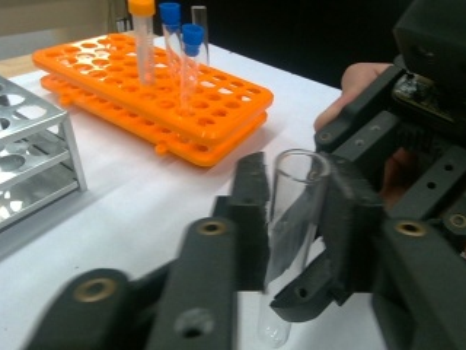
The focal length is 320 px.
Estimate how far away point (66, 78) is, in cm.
32.4
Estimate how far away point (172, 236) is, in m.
0.24
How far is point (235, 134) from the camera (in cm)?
30.9
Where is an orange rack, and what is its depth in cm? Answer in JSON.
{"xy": [92, 79], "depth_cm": 31.1}
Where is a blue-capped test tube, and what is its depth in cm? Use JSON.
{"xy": [191, 29], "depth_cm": 23.9}
